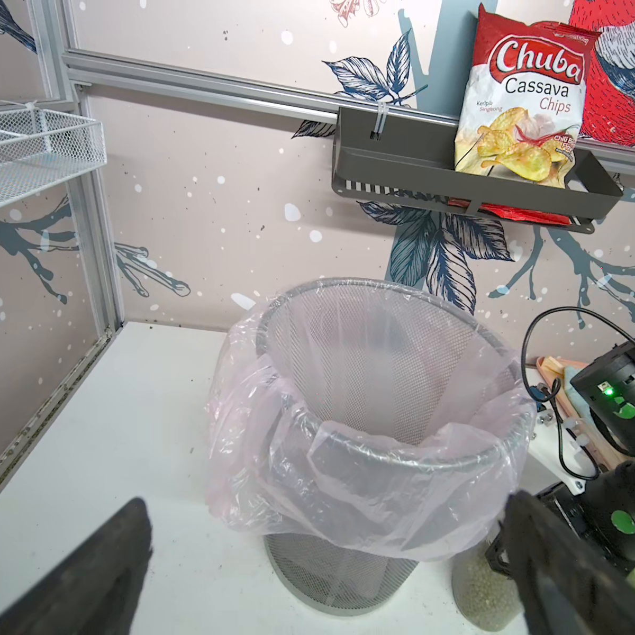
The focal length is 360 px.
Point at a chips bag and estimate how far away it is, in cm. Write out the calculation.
Position in the image: (522, 109)
Endpoints: (466, 87), (582, 110)
Size in the image = sqrt((582 - 466)**2 + (110 - 87)**2) = 118 px
Real size ~ 16.1 cm
Depth = focal length * real size / size in the image = 360 * 16.1 / 118 = 49.1 cm
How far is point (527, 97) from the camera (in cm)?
49.4
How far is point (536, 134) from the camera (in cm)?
50.3
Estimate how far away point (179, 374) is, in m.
0.62
